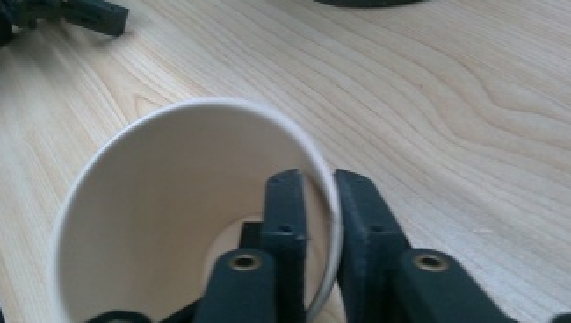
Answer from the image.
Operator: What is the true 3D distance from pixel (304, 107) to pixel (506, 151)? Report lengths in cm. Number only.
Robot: 10.3
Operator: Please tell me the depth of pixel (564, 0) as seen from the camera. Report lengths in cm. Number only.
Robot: 20.7
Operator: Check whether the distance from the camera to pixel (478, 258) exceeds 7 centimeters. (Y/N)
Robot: Y
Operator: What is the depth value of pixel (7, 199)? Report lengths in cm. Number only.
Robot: 24.8
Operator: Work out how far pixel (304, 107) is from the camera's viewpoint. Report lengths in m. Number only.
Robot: 0.217
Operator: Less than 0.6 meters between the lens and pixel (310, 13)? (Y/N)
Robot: Y
